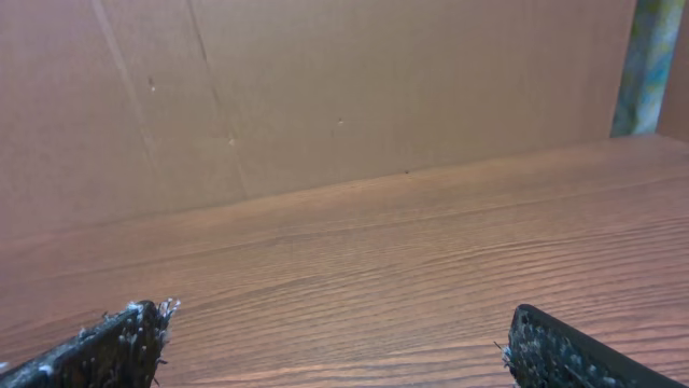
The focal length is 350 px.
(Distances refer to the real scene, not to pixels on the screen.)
- Please give distance of pixel column 660, row 368 from pixel column 72, row 259.
- The real-world distance between pixel column 660, row 368 and pixel column 72, row 259 is approximately 28.4 inches.
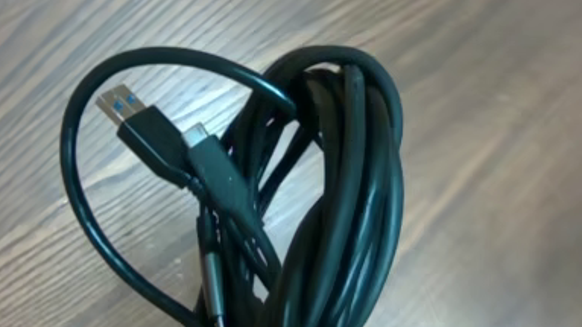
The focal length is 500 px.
- Please give distance of pixel column 298, row 198 from pixel column 333, row 204.
- The real-world distance between pixel column 298, row 198 and pixel column 333, row 204 is approximately 10.4 inches.
